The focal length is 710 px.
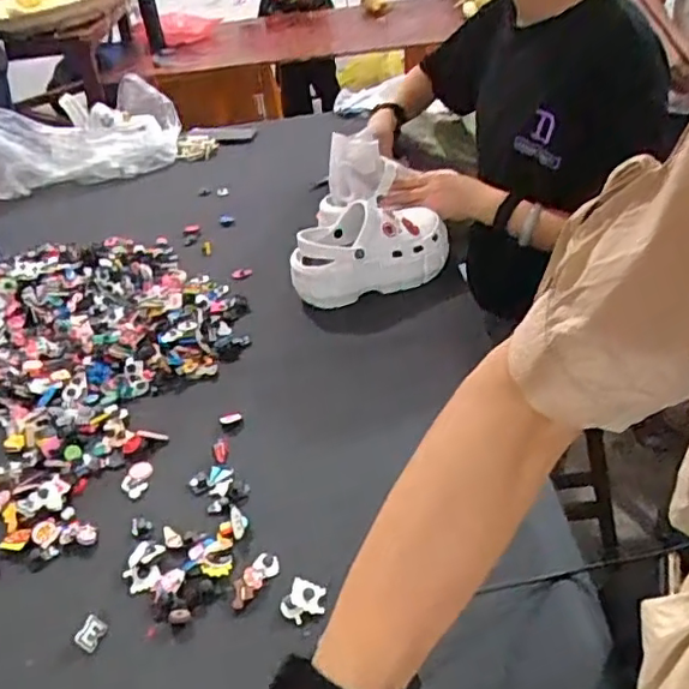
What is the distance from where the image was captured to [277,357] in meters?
0.965

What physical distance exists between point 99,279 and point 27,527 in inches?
20.23

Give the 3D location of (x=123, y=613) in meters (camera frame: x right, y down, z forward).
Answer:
(-0.203, 0.247, 0.650)

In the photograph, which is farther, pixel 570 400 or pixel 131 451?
pixel 131 451

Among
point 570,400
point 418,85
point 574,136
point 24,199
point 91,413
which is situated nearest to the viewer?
point 570,400

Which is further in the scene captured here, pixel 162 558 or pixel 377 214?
pixel 377 214

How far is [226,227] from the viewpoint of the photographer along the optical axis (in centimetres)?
128.8

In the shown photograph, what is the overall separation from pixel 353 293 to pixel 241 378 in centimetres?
21.2

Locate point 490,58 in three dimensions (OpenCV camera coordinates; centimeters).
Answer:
(23.5, -46.2, 114.5)

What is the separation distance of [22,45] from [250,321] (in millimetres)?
2022

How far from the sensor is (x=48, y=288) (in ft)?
3.656

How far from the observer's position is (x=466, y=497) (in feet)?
1.138

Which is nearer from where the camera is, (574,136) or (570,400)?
(570,400)

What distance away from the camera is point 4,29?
2375mm

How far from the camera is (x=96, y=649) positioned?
62.0 centimetres

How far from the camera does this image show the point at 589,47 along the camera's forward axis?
941 millimetres

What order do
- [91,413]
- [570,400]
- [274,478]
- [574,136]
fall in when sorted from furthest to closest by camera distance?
1. [574,136]
2. [91,413]
3. [274,478]
4. [570,400]

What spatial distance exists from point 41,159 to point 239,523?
43.12 inches

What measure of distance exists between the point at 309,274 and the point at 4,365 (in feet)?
1.427

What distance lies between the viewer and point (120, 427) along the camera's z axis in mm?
851

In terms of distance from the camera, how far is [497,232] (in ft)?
3.470

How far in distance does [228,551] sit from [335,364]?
33.3 cm

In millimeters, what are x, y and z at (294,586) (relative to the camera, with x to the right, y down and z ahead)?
(-45, 221, 647)
